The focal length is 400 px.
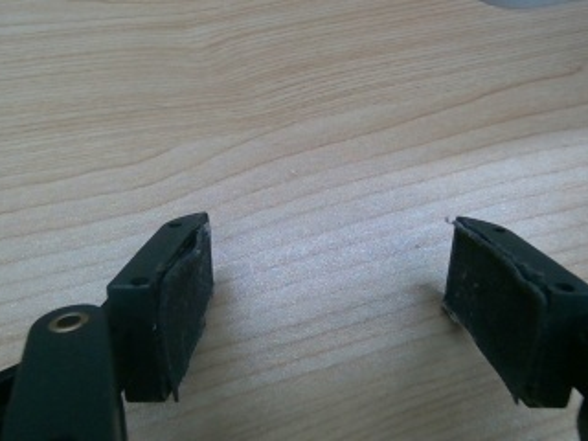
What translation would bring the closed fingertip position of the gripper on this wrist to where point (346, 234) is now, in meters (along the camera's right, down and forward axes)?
(0.006, -0.004, 0.004)

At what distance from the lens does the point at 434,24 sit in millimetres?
166

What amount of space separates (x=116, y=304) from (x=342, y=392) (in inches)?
2.29

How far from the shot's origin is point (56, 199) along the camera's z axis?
122 millimetres

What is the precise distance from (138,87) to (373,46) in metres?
0.092

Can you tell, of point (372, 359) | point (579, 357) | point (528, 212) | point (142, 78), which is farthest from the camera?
point (142, 78)

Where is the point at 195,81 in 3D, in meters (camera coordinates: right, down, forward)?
(-0.037, -0.052, 0.148)

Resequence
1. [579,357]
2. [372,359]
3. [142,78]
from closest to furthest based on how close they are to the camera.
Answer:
[579,357]
[372,359]
[142,78]

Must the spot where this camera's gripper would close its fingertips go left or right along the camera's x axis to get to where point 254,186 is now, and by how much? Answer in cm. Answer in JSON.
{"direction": "left", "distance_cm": 2.1}

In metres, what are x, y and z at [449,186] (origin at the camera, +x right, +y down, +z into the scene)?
(0.049, -0.011, 0.126)

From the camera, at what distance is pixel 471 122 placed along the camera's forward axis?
139mm

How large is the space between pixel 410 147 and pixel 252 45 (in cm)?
7.6

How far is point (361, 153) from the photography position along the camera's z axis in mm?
132

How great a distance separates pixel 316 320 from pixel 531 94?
0.384ft

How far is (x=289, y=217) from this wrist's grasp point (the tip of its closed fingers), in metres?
0.015

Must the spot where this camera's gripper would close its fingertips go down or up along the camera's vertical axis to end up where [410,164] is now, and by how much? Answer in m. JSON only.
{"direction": "up", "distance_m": 0.026}

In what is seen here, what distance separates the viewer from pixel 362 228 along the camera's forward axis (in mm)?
118

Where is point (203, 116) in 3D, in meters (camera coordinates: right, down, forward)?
(-0.032, -0.036, 0.139)

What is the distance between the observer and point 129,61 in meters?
0.153

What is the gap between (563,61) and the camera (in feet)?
0.509

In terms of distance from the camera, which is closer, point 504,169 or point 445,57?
point 504,169

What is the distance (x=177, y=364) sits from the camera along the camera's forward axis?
73mm

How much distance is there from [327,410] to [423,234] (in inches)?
2.20

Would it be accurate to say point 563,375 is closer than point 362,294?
Yes

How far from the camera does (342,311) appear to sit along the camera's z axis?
0.106 metres

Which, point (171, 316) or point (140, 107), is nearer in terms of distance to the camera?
point (171, 316)
